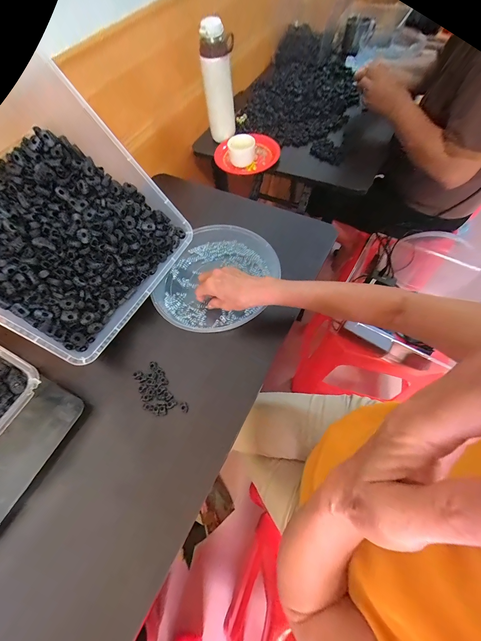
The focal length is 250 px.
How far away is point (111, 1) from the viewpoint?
43.29 inches

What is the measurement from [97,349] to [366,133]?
799mm

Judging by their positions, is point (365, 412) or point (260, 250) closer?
point (365, 412)

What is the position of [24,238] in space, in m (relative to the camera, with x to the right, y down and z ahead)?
(-0.332, -0.126, 0.386)

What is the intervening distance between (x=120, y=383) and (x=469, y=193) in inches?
39.09

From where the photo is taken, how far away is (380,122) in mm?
653

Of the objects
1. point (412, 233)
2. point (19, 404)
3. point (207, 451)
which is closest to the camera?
point (19, 404)

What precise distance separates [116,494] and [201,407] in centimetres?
19.2

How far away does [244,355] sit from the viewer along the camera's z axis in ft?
1.708

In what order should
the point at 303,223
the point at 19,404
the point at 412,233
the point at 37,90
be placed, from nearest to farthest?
the point at 19,404 → the point at 37,90 → the point at 303,223 → the point at 412,233

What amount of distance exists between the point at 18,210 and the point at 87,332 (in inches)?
8.31

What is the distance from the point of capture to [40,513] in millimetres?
356

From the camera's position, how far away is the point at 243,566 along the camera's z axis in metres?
0.871

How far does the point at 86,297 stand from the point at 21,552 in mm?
353

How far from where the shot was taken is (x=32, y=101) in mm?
370

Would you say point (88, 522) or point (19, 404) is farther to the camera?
point (88, 522)

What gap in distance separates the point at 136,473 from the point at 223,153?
743 mm

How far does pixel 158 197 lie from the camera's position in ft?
1.401

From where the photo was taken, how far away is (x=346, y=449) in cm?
39.3

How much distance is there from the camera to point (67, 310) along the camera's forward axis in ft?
1.236

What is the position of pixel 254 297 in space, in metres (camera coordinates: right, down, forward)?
(0.021, -0.034, 0.379)

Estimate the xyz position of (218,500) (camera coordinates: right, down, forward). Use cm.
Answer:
(-7.1, 57.1, 79.7)

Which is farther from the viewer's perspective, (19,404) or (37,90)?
(37,90)
